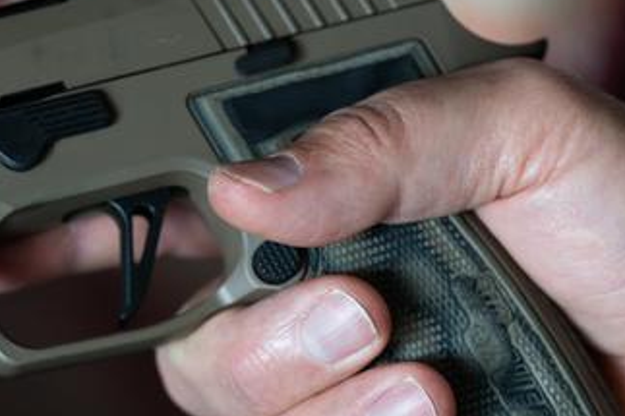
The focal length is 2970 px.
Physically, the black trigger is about 2.6 cm in length.
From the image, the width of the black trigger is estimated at 0.7 cm.
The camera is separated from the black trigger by 57.8 cm.
